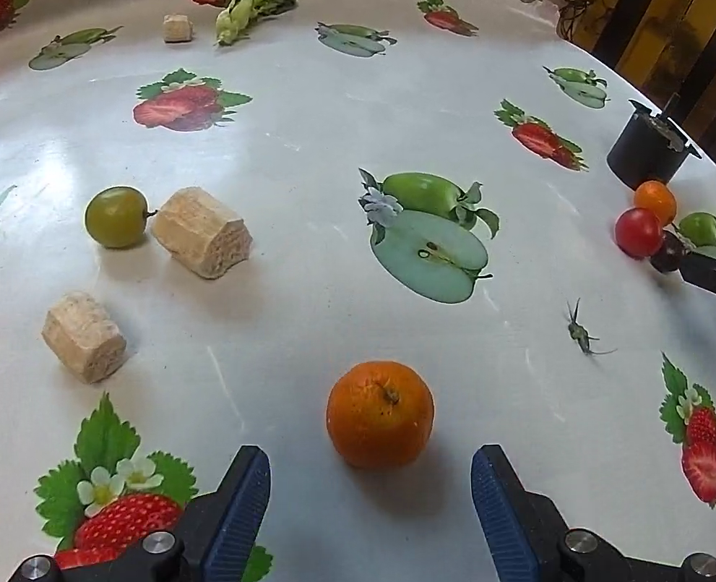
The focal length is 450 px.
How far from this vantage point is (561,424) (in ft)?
0.538

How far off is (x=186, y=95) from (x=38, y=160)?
10.4 centimetres

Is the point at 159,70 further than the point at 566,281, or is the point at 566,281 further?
the point at 159,70

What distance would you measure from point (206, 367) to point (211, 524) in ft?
0.257

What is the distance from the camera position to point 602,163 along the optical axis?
0.327 meters

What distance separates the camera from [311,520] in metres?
0.125

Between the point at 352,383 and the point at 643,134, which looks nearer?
the point at 352,383

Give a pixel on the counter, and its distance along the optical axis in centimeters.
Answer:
[282,169], 22.3 centimeters

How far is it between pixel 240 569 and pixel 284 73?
1.008 feet

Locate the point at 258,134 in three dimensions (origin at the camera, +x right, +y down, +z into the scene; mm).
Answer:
(-57, -91, 240)

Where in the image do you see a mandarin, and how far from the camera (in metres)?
(381, 415), 0.123 metres

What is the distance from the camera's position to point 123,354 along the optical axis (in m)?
0.146

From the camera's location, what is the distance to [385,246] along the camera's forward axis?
204mm

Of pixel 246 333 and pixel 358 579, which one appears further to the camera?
pixel 246 333

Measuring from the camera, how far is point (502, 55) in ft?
1.434

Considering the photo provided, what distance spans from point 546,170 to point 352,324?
7.98 inches

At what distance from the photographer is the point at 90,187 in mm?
193

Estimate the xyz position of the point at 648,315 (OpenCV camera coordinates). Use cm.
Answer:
(16.8, 1.0, 21.9)

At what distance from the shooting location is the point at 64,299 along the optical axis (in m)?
0.129
